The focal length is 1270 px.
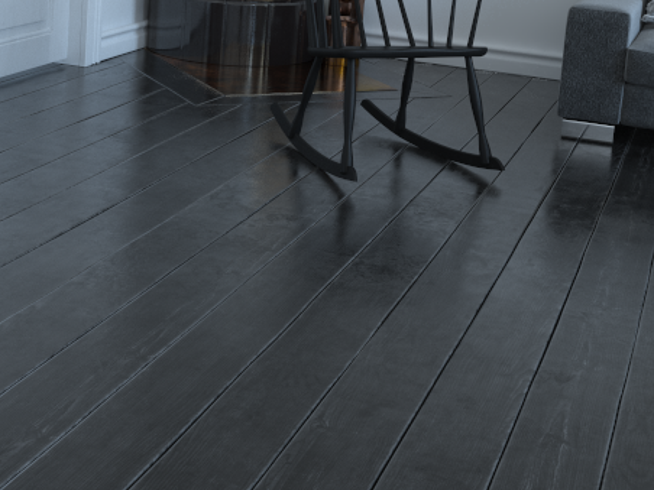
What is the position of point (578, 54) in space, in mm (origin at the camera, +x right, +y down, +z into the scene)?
(881, -662, 4395)

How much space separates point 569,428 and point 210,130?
7.18 feet

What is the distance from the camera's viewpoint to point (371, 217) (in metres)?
3.47

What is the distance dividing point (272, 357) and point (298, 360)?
0.05 m

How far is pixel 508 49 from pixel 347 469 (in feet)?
12.2

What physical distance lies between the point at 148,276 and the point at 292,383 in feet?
2.02

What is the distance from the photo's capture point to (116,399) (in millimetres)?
2365

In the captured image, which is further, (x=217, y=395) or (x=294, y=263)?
(x=294, y=263)

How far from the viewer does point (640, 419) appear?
241 centimetres

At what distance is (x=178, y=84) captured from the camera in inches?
194

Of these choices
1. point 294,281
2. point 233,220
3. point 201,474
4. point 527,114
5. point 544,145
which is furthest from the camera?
point 527,114

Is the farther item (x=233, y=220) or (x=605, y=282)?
(x=233, y=220)

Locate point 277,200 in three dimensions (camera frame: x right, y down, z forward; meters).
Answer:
(-0.14, -0.13, 3.57)

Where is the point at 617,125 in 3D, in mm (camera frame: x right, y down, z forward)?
(1098, -446, 4769)

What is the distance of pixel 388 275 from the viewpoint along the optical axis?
10.0 feet

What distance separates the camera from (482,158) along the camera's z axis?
3935 mm

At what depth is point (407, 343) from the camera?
2.68 m

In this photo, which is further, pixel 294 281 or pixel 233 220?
pixel 233 220

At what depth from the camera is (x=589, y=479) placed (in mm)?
2188

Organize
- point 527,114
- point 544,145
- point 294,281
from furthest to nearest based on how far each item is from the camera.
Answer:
1. point 527,114
2. point 544,145
3. point 294,281

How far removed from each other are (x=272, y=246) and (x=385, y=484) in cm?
115

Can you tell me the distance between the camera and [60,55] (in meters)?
5.07

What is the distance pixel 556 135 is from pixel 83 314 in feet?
7.63
